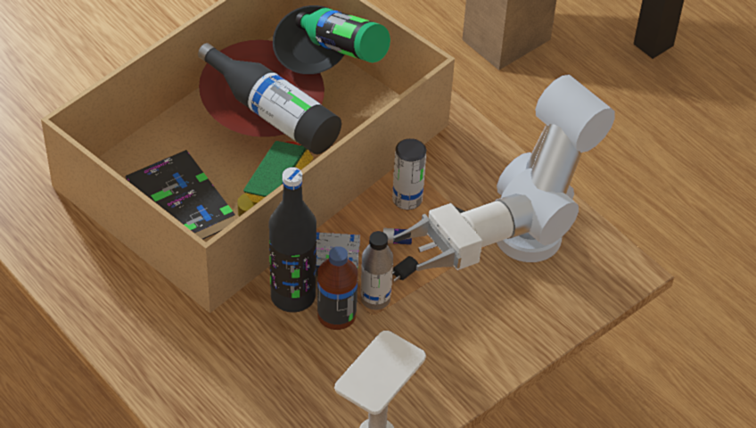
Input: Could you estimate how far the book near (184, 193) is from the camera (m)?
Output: 2.96 metres
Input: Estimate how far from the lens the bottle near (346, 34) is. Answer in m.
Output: 2.96 metres
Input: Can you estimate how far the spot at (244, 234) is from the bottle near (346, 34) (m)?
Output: 0.42 metres
